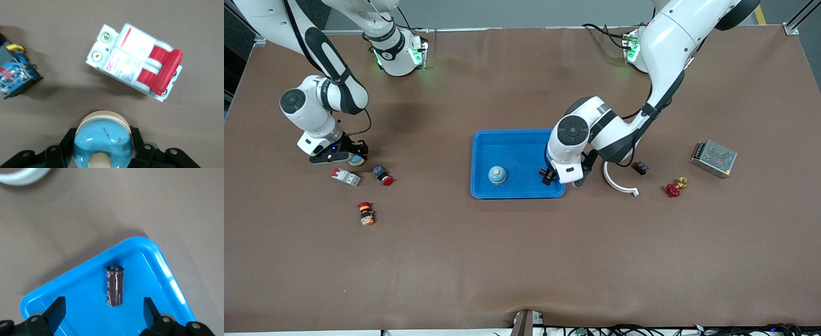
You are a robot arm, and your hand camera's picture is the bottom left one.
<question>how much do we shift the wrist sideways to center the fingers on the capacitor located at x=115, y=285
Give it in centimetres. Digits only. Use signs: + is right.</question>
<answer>1.4</answer>
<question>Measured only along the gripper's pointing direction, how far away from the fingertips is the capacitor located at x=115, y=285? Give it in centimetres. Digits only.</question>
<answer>4.8</answer>
